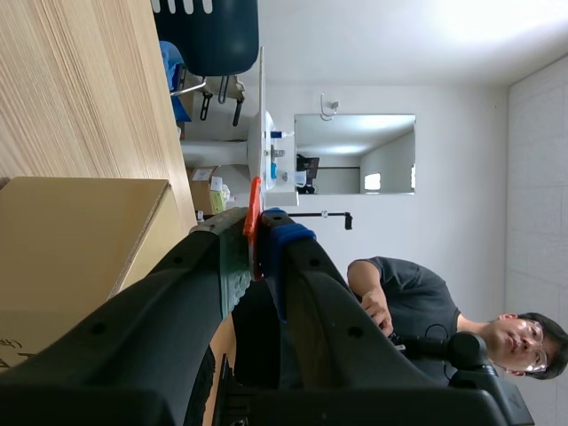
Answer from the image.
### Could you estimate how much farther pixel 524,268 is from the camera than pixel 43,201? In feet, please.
6.9

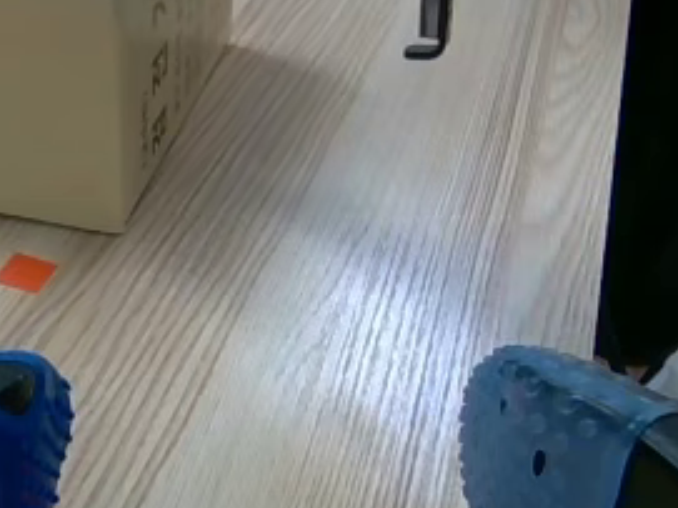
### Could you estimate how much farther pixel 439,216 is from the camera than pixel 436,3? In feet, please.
0.4

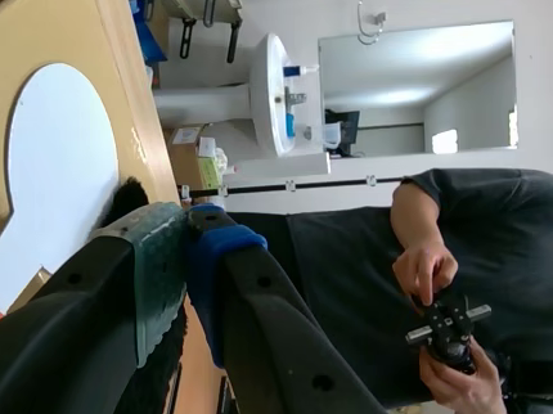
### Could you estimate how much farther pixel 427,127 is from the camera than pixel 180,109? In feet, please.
1.8

